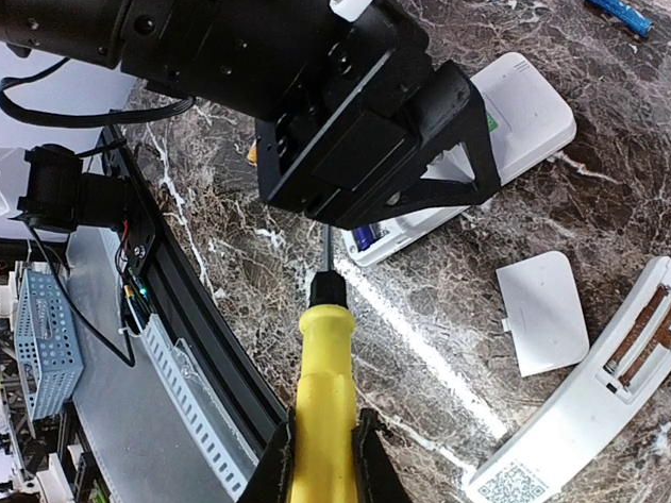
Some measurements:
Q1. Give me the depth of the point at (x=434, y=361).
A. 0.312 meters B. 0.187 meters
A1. B

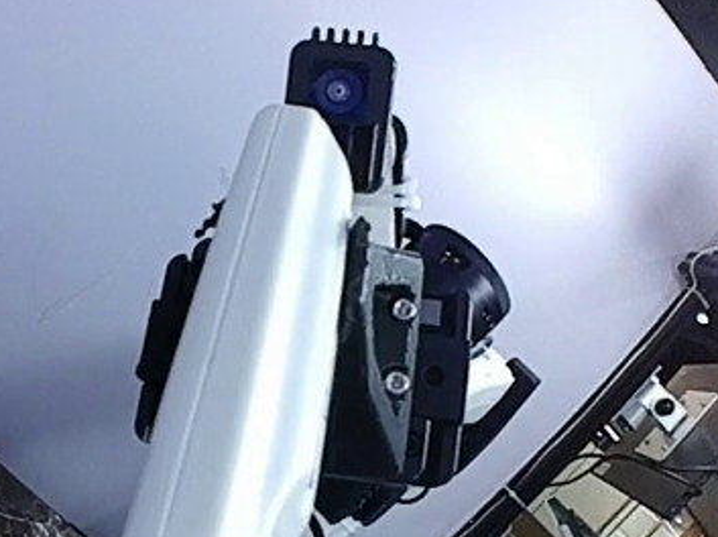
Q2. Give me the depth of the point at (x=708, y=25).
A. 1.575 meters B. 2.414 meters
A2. B

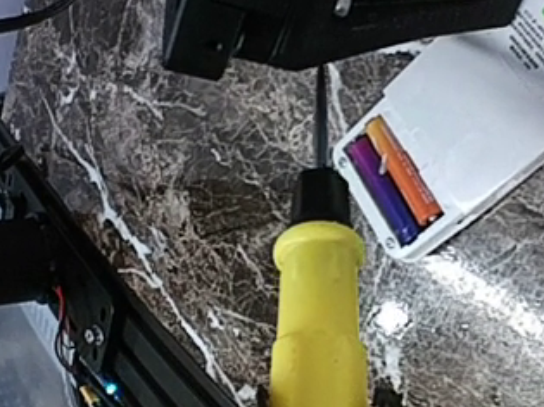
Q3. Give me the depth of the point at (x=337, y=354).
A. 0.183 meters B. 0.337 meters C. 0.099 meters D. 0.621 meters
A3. C

